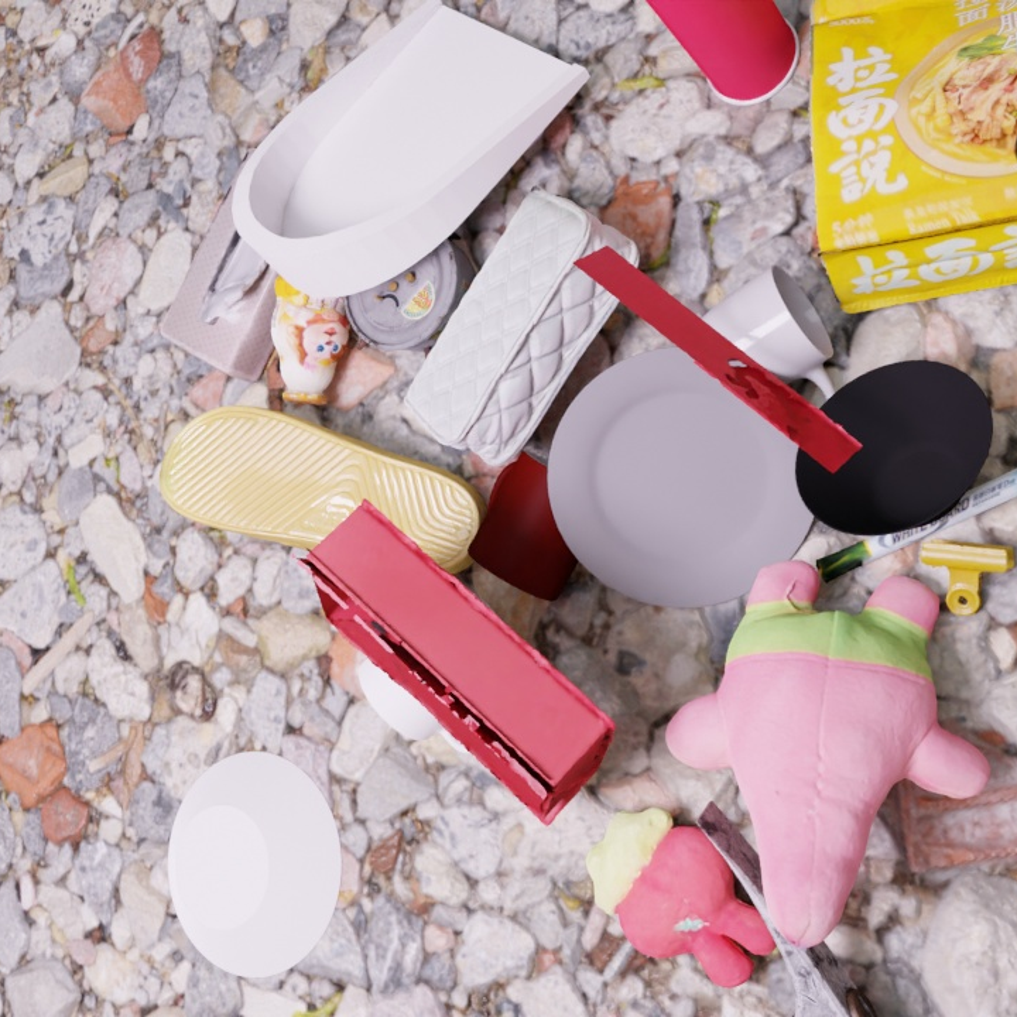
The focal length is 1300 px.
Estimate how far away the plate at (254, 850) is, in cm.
101.6
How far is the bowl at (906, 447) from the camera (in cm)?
80.4
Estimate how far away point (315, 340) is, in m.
1.010
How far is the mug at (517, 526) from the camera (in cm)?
92.6
